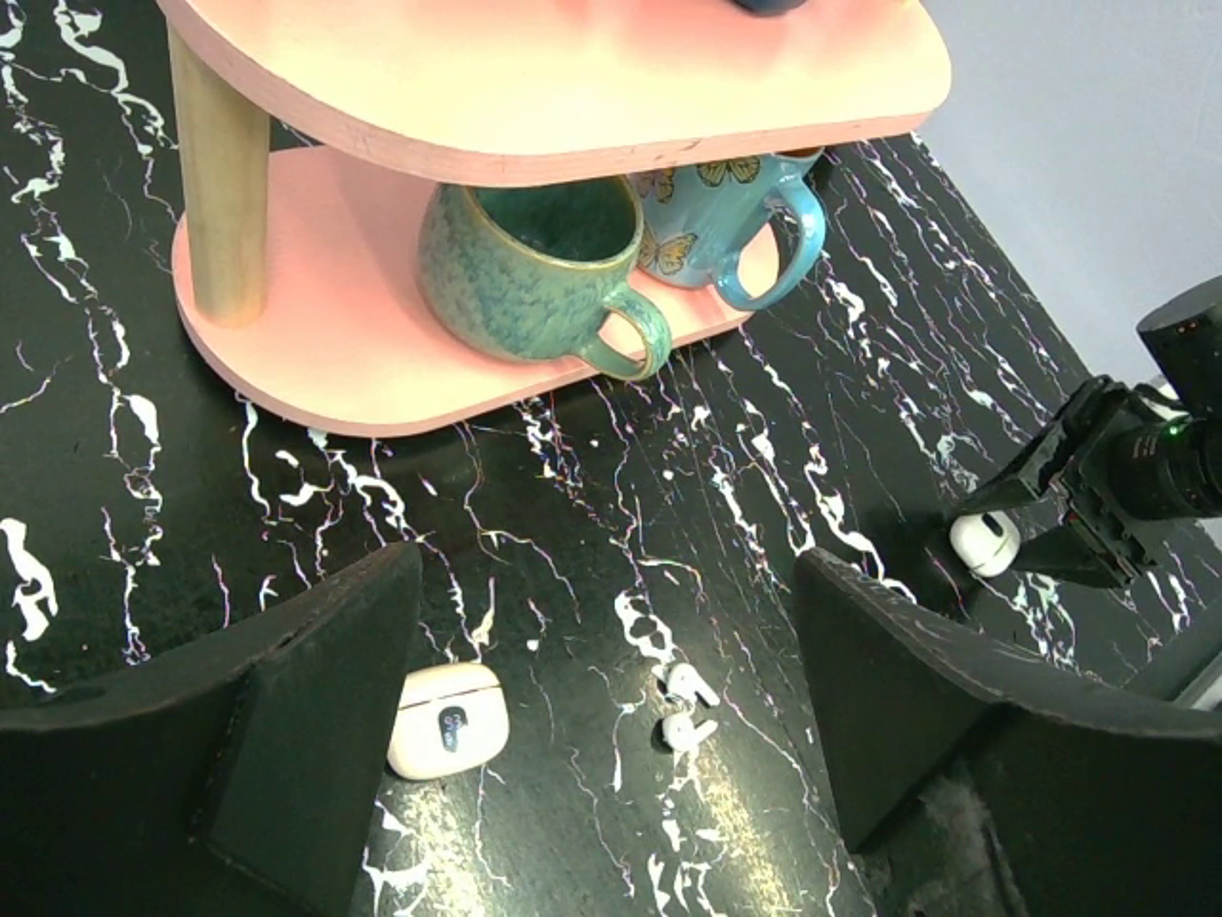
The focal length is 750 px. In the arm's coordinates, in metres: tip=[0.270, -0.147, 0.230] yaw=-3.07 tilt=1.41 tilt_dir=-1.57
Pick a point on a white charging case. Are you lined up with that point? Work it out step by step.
White charging case: pixel (451, 725)
Where the gripper would land if lowered vertically: (421, 734)
Offset right in the picture ≈ 0.012 m
Offset up in the picture ≈ 0.005 m
Picture right, in the arm's axes = (cos(yaw), sin(yaw)) = (cos(-3.07), sin(-3.07)) = (-0.997, -0.072)
Picture up, in the arm's axes = (-sin(yaw), cos(yaw)) = (0.072, -0.997)
Move = offset right × picture right + offset up × picture up = 0.012 × (-0.997, -0.072) + 0.005 × (0.072, -0.997) = (-0.012, -0.006) m
Goal = tip + move = (0.270, -0.147) + (-0.012, -0.006) = (0.258, -0.153) m
Length of the move = √((-0.012)² + (-0.006)²) = 0.013 m
Lined up (within 0.02 m)? 0.013 < 0.02, so yes
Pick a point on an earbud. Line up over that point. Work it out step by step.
Earbud: pixel (680, 734)
Where the gripper would land if lowered vertically: (421, 734)
Offset right in the picture ≈ 0.130 m
Offset up in the picture ≈ 0.014 m
Picture right, in the arm's axes = (cos(yaw), sin(yaw)) = (cos(-3.07), sin(-3.07)) = (-0.997, -0.072)
Picture up, in the arm's axes = (-sin(yaw), cos(yaw)) = (0.072, -0.997)
Move = offset right × picture right + offset up × picture up = 0.130 × (-0.997, -0.072) + 0.014 × (0.072, -0.997) = (-0.129, -0.023) m
Goal = tip + move = (0.270, -0.147) + (-0.129, -0.023) = (0.141, -0.170) m
Length of the move = √((-0.129)² + (-0.023)²) = 0.131 m
Lined up before moving (within 0.02 m)? 0.131 ≥ 0.02, so no
